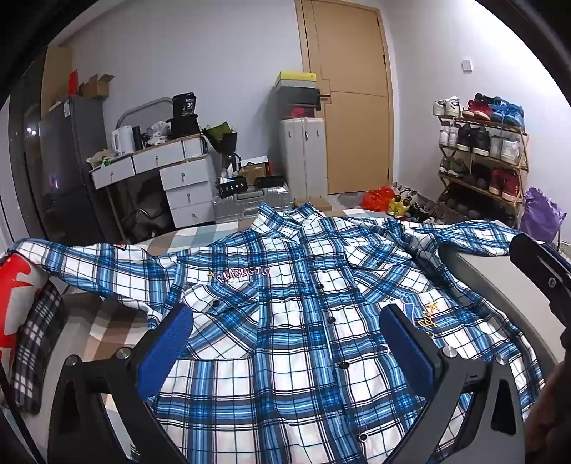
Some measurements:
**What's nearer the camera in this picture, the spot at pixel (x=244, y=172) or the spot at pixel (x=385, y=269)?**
The spot at pixel (x=385, y=269)

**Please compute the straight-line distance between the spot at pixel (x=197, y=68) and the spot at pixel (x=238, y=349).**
188.3 centimeters

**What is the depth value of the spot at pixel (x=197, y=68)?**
120.1 centimeters

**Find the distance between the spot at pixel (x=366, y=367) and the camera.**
18.5 centimeters

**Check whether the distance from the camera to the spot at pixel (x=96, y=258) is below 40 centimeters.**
Yes

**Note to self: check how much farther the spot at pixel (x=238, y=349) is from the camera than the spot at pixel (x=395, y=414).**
9.2 centimeters

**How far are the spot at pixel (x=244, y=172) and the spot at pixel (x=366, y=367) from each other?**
123.6 centimeters

